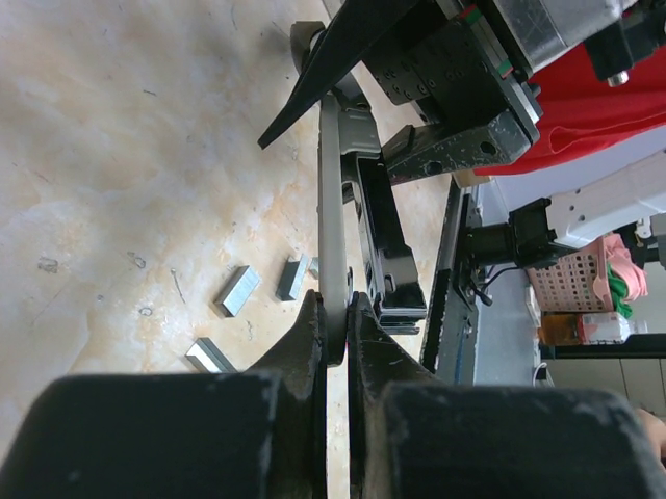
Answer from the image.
(1) How far off is the spot at (213, 358) from whoever took this picture?
Solution: 0.223 m
(2) How far off is the spot at (72, 229) from whoever took this picture?
Solution: 0.174 m
(3) How far off is the spot at (481, 80) from whoever took this picture?
Solution: 0.167 m
(4) How far off is the spot at (635, 157) from whoever took this picture?
Solution: 0.731 m
(5) How far off is the spot at (604, 244) from whoever took this picture?
Solution: 0.873 m
(6) How far off is the spot at (48, 141) from whoever took this picture?
Solution: 0.171 m
(7) How far is the spot at (28, 368) from where the picture was taken?
Solution: 0.154 m
(8) What is the true 3D distance from the spot at (48, 141) to the spot at (604, 244)?
Solution: 0.992 m
